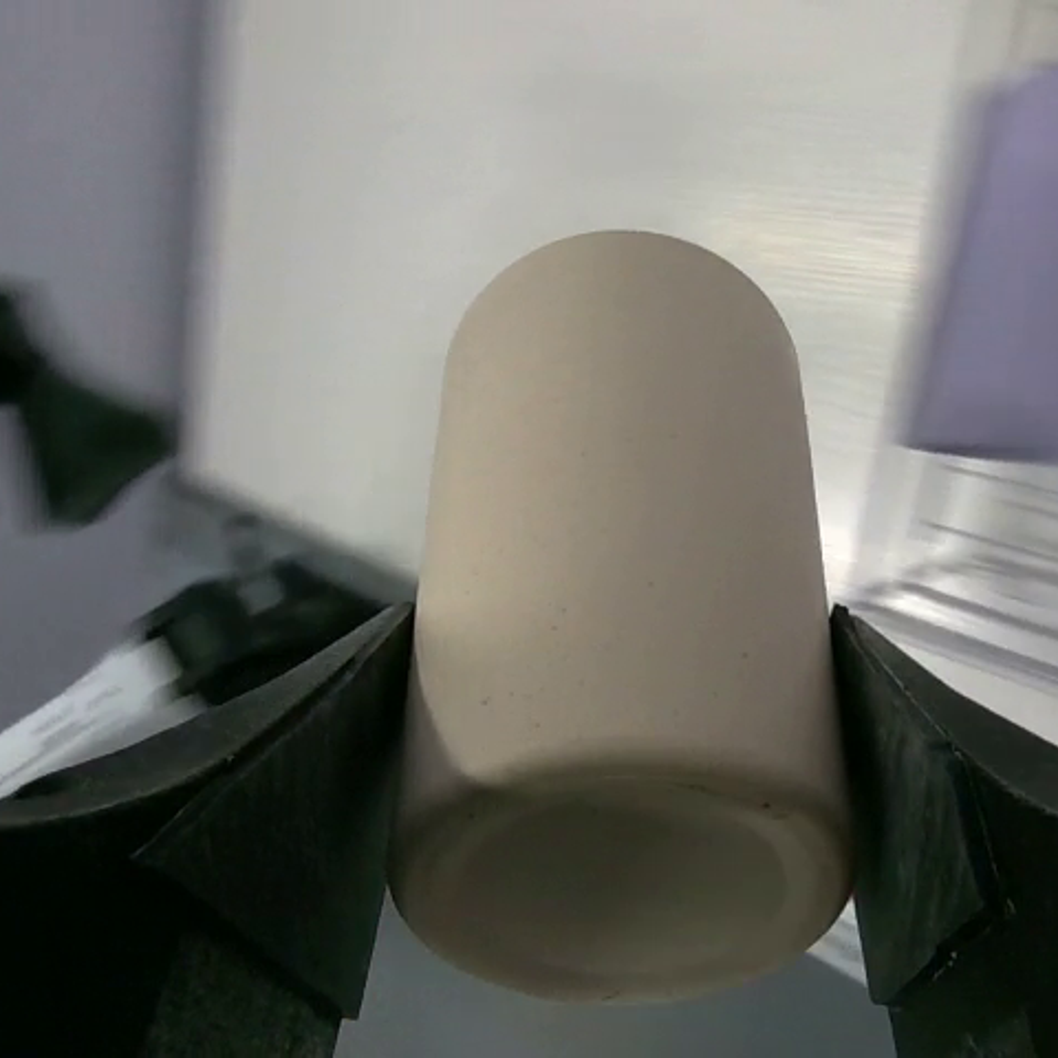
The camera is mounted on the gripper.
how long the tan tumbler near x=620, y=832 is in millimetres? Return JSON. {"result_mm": 126}
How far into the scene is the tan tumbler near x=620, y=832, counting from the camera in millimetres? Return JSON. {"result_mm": 106}
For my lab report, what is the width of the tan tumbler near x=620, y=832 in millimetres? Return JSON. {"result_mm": 60}
